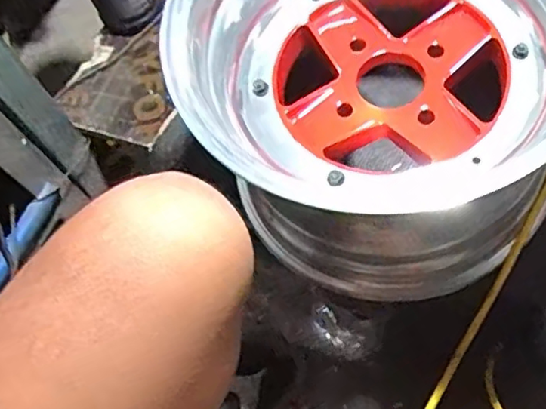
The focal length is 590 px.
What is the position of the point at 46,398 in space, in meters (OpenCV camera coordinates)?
(-0.112, 0.099, 0.317)

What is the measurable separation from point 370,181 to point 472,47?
17.8cm

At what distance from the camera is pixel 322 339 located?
734 mm

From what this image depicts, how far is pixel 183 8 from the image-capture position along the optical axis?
54.3 cm

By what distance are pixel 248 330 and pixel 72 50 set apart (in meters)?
0.692

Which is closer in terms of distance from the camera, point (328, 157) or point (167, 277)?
point (167, 277)

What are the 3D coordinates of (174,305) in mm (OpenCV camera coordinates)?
(-50, 54, 324)

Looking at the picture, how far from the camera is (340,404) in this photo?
28.73 inches

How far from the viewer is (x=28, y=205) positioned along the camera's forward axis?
2.559 ft

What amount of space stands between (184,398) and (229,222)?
10.5 cm

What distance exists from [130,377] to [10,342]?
0.063m

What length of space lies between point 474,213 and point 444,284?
9.8 centimetres

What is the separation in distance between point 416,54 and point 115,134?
0.406 meters

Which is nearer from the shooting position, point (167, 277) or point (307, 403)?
point (167, 277)

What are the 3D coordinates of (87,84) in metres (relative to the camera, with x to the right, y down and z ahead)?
(-0.237, -0.157, 0.841)

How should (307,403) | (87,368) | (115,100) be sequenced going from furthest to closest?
(115,100)
(307,403)
(87,368)

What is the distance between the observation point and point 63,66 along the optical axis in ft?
3.928

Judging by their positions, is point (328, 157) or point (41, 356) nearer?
point (41, 356)

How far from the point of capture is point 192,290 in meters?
0.328

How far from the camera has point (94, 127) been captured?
2.621 feet

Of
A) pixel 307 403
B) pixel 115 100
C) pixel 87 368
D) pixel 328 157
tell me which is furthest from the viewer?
pixel 115 100

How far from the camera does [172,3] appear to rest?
0.542 meters

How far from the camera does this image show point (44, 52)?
3.787 ft
